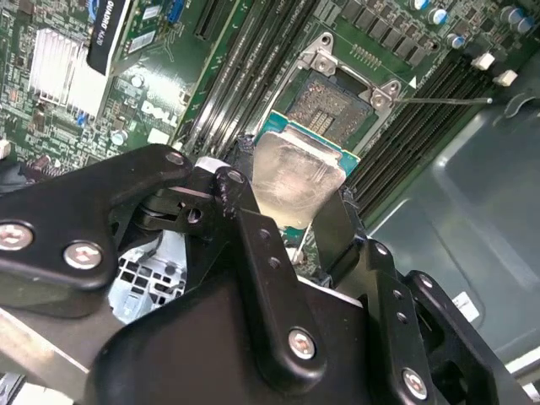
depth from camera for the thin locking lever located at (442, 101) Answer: About 22.3 centimetres.
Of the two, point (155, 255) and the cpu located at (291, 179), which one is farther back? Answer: My answer is point (155, 255).
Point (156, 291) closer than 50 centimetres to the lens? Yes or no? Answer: Yes.
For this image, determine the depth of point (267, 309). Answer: 6.5 centimetres.
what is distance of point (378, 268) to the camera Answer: Roughly 10.6 centimetres from the viewpoint.
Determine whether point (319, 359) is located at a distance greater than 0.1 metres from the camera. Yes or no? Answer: No.
